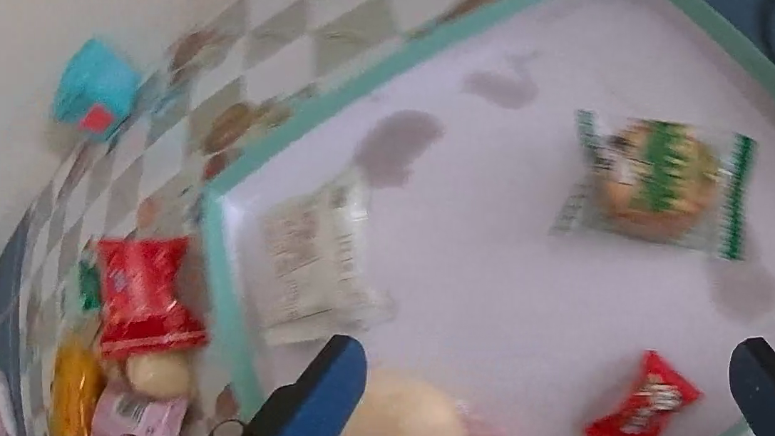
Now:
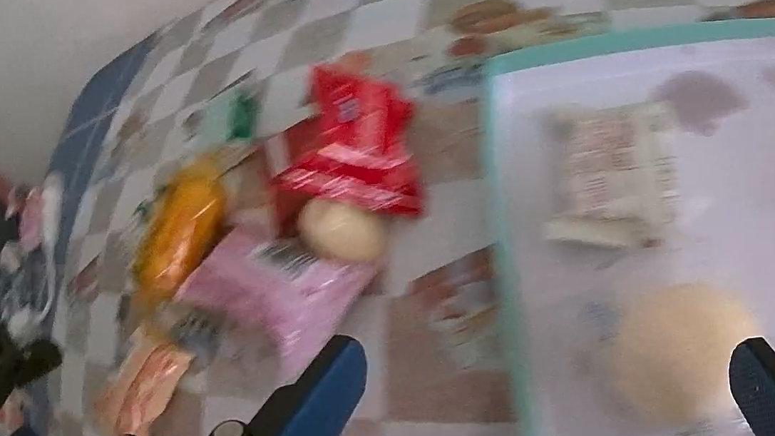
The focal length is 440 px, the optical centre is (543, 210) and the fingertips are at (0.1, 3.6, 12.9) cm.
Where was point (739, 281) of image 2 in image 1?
[452, 340]
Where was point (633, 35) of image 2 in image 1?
[323, 104]
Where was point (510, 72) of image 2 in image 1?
[228, 190]
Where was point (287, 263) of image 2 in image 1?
[132, 412]
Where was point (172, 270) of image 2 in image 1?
[81, 435]
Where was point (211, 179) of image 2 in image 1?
[79, 352]
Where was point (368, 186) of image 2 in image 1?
[155, 335]
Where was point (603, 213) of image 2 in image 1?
[297, 313]
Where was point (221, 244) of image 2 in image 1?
[97, 405]
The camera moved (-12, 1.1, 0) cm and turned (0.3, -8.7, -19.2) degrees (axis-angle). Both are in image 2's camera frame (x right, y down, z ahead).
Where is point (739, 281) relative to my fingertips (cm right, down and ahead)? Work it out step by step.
Match in image 1: (452, 340)
Lens distortion: too large to triangulate
Depth ≈ 18.8 cm
Right of the camera ≈ 9.1 cm
Down from the camera ≈ 3.3 cm
Offset = (right, down, depth) − fingertips = (9.1, 3.3, 18.8) − (0.1, 3.6, 12.9) = (9.0, -0.3, 5.9) cm
Is that point where the fingertips would close? no
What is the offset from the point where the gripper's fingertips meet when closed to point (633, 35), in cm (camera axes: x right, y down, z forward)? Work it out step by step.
Match in image 1: (323, 104)
Lens distortion: too large to triangulate
Depth ≈ 22.8 cm
Right of the camera ≈ 5.0 cm
Down from the camera ≈ -9.8 cm
Offset = (right, down, depth) − fingertips = (5.0, -9.8, 22.8) − (0.1, 3.6, 12.9) = (4.9, -13.4, 9.9) cm
Is that point where the fingertips would close? no
